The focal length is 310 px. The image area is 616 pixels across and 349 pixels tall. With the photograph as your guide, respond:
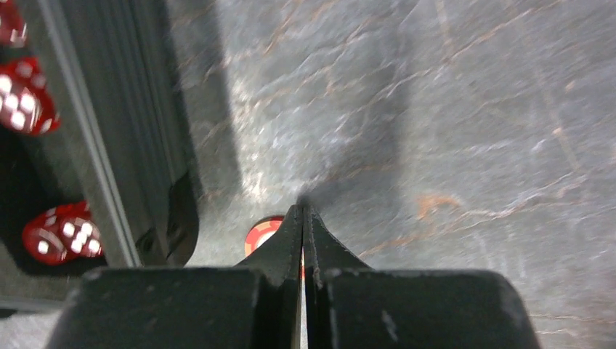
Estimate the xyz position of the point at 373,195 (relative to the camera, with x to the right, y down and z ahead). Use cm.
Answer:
(3.1, 0.9, 14.4)

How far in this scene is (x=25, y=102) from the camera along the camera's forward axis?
9.8 centimetres

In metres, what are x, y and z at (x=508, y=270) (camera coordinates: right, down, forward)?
(0.097, 0.046, 0.149)

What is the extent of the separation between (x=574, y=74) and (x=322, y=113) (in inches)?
3.65

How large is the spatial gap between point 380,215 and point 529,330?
11.8cm

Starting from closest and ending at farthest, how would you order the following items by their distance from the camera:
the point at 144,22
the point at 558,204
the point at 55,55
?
1. the point at 55,55
2. the point at 144,22
3. the point at 558,204

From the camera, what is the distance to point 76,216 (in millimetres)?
118

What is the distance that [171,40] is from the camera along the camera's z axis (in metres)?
0.129

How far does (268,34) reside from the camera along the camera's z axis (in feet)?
0.403

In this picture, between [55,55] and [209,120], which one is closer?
[55,55]

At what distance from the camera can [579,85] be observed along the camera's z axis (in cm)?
11.3

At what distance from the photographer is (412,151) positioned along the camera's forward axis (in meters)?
0.133

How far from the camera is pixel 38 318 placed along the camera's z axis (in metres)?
0.226

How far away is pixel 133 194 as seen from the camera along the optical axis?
0.108 meters

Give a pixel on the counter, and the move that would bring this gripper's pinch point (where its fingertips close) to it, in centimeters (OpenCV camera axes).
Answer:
(450, 145), offset (6.1, -2.9, -2.0)

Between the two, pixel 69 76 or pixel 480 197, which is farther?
pixel 480 197

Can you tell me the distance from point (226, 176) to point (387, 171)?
76 mm
